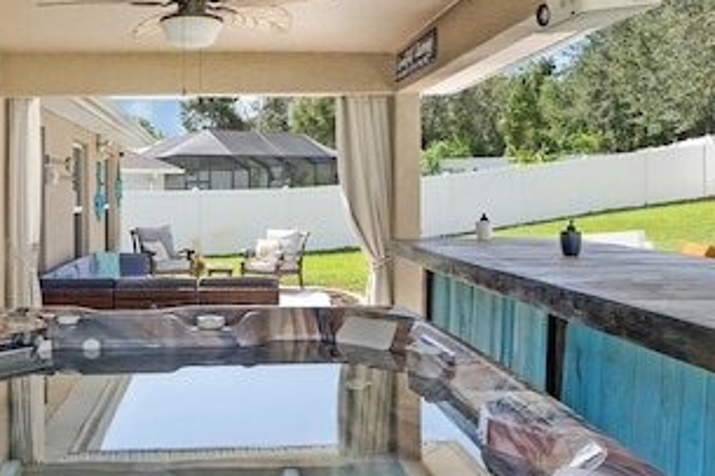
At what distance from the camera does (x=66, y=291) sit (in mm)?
6043

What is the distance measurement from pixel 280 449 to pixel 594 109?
1963cm

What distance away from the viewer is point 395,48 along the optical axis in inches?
250

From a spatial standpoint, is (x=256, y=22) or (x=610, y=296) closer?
(x=610, y=296)

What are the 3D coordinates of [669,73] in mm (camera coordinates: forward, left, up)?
(17507, -6554, 3576)

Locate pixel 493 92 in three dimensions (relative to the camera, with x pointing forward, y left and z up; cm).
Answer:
(2507, -419, 468)

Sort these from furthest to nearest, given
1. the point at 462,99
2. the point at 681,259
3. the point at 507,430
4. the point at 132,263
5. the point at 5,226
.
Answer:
the point at 462,99, the point at 132,263, the point at 5,226, the point at 681,259, the point at 507,430

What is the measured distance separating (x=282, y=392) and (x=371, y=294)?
3607mm

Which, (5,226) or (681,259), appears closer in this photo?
(681,259)

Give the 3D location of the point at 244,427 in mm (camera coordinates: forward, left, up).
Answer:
(3013, 453, -744)

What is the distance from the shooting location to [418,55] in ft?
18.9

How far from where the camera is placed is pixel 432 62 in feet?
17.9

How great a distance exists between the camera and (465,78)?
598 centimetres

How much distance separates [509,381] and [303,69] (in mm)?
4495

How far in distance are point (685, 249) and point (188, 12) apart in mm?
6318

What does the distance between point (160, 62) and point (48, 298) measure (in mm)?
2221

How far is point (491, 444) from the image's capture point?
2.33m

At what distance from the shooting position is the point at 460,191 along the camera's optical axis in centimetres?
1519

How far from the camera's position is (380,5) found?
192 inches

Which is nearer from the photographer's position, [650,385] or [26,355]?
[650,385]

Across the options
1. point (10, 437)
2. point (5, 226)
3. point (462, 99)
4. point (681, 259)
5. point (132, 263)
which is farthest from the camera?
point (462, 99)

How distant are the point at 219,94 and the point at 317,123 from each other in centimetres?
1927

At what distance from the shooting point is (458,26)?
4902 mm
